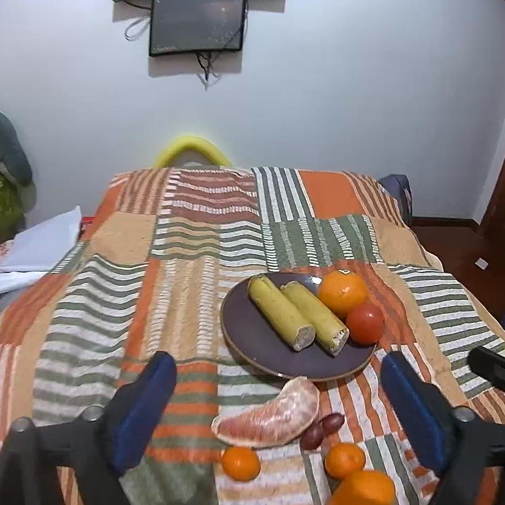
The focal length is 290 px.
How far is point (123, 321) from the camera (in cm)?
32.1
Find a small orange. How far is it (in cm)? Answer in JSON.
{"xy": [241, 463], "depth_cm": 20.3}
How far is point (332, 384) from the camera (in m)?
0.297
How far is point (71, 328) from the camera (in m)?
0.273
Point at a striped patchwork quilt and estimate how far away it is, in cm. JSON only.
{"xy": [147, 276], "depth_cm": 38.5}
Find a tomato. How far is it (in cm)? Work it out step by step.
Pixel: (365, 322)
Edge pixels: (349, 331), (384, 317)
Size in the image = sqrt((384 - 349)**2 + (331 - 317)**2) = 38 px
Actual size ~ 4.4 cm
Depth = focal length * actual size / size in the image = 290 * 4.4 / 38 = 33.6 cm
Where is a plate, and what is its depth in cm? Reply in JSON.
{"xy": [249, 333], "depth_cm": 32.8}
